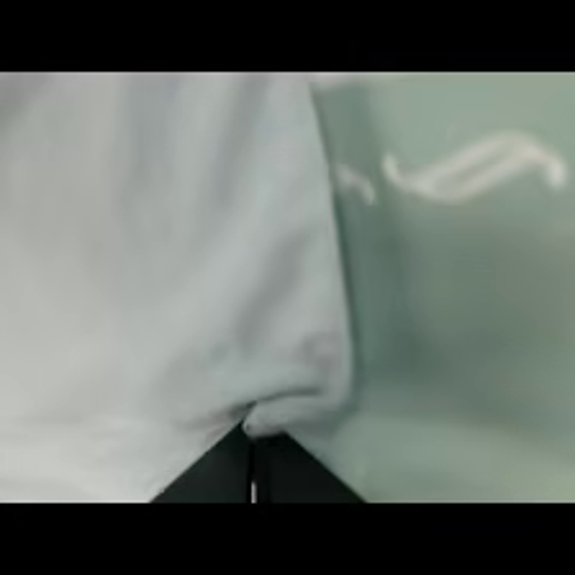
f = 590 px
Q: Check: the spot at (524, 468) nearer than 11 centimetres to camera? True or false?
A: false
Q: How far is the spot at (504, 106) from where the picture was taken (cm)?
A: approx. 11 centimetres
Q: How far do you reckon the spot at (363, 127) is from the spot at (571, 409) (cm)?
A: approx. 8 centimetres
